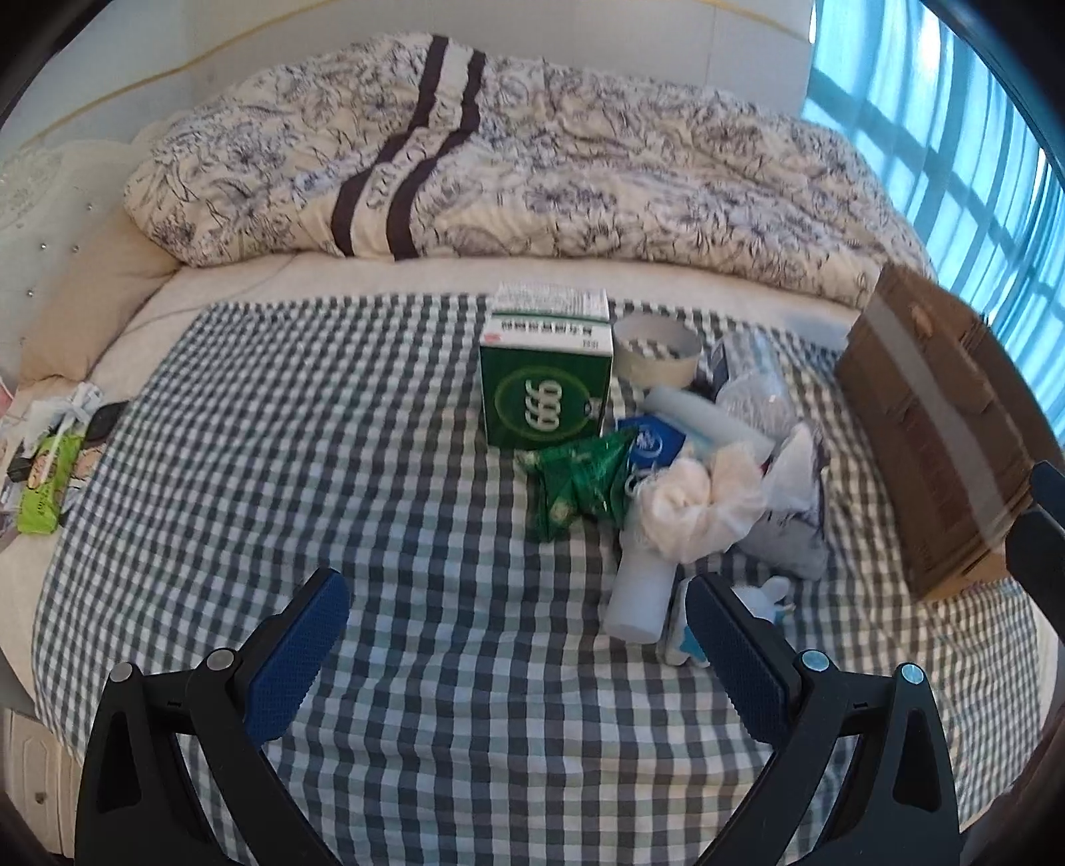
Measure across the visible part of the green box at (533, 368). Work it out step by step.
True size ≈ 7.5 cm
Opposite edges: (480, 368), (611, 368)
Apparent size = 611 − 480 = 131 px
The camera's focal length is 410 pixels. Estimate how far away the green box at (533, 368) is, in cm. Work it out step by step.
Depth = focal length × true size ÷ apparent size = 410 × 7.5 ÷ 131 = 23.5 cm
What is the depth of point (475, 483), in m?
0.273
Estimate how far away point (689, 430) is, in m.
0.251
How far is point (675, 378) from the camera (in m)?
0.311
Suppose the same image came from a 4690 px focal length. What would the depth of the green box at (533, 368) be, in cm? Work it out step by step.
Depth = focal length × true size ÷ apparent size = 4690 × 7.5 ÷ 131 = 268.5 cm
